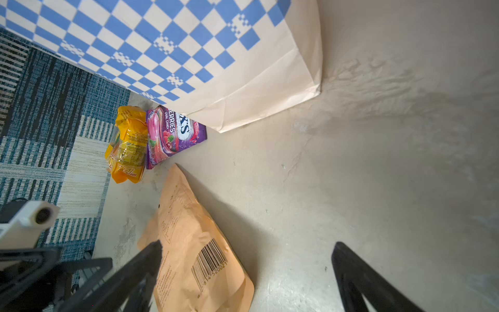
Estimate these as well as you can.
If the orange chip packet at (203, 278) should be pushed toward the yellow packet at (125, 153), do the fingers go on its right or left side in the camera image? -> right
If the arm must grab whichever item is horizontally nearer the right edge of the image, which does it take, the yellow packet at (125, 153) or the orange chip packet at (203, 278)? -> the orange chip packet
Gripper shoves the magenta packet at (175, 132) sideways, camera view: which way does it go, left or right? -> left
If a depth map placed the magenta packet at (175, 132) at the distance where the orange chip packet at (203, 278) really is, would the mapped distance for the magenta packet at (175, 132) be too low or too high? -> too low
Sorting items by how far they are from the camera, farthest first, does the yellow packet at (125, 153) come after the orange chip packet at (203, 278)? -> no
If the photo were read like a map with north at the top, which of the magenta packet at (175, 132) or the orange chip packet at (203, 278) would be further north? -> the magenta packet
